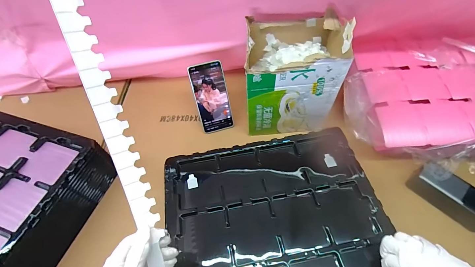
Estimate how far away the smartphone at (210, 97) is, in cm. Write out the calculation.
Edge pixels: (203, 63), (221, 130)
Real span across the line of sight ~ 16.6 cm
Apparent span = sqrt((221 - 203)**2 + (130 - 63)**2) = 69 px
Focal length ~ 230 px
Distance from the camera = focal length * real span / apparent span = 230 * 16.6 / 69 = 55.3 cm
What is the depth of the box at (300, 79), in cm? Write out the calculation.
Edge pixels: (300, 20), (300, 132)
Real span across the line of sight ~ 24.8 cm
Apparent span = 132 - 20 = 112 px
Distance from the camera = focal length * real span / apparent span = 230 * 24.8 / 112 = 50.9 cm
